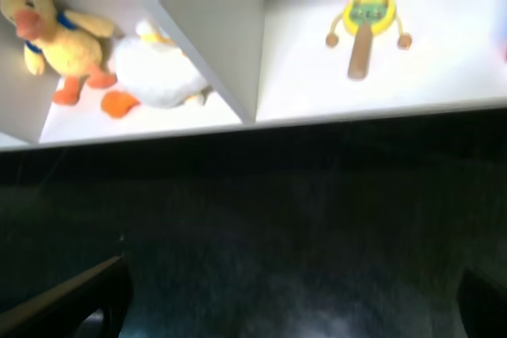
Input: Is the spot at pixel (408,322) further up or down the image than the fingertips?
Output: Down.
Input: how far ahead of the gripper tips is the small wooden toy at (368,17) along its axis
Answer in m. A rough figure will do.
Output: 0.27 m.
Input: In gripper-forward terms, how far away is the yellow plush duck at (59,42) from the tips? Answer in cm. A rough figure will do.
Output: 32 cm.
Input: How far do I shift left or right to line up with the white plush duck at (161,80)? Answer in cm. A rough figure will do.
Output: 12 cm to the left.
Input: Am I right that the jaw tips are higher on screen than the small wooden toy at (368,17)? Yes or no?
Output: No.
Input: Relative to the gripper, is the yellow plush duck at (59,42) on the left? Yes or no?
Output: Yes.
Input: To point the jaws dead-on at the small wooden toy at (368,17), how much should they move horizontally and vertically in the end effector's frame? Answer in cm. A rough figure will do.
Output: 8 cm to the right, 6 cm up.
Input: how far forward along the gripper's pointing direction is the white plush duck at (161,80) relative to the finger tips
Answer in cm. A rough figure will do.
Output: 23 cm.
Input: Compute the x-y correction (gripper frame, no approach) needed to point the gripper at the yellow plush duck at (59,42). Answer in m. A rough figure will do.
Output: 0.27 m to the left, 0.04 m up.
